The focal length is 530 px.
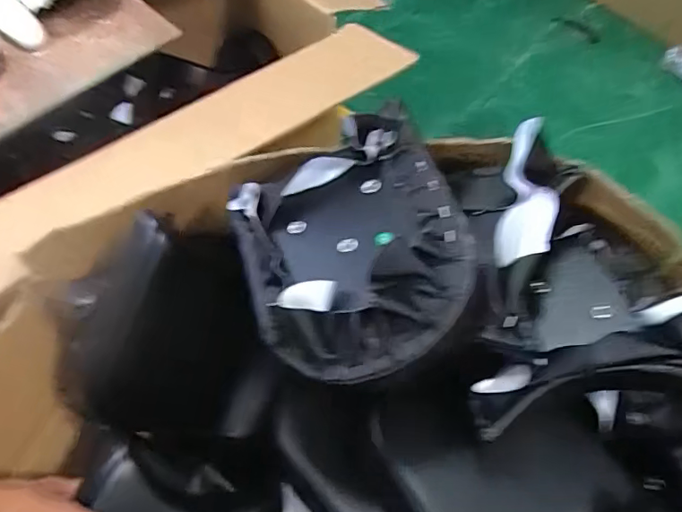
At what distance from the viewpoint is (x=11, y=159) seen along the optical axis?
0.784m

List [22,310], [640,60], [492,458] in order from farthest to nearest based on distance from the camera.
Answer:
[640,60] → [22,310] → [492,458]

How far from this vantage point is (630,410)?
0.443 meters

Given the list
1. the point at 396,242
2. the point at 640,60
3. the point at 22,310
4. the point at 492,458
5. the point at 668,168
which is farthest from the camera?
the point at 640,60

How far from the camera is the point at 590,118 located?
119.0 centimetres

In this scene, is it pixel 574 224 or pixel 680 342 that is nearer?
pixel 680 342

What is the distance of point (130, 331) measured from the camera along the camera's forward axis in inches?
20.24

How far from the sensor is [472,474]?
0.417 metres

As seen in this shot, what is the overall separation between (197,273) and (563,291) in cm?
32.0

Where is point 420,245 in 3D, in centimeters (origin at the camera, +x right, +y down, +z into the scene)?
(5.5, -0.8, 36.5)

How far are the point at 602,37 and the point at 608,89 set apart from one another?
0.548 ft

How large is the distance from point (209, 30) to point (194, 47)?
0.160ft

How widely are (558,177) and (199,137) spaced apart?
1.668 ft

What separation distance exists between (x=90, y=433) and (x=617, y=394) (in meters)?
0.494

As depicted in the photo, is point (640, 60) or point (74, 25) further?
point (640, 60)

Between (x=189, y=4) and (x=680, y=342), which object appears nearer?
(x=680, y=342)

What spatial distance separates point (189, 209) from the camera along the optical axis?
51.1 cm

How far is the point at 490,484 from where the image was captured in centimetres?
41.3

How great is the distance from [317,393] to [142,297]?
188 millimetres

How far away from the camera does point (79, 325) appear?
0.510 m

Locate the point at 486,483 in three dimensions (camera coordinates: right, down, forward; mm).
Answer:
(113, 177, 413)

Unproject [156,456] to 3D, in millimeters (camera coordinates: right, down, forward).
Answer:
(-190, 207, 554)

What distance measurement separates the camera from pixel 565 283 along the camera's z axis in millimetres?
444
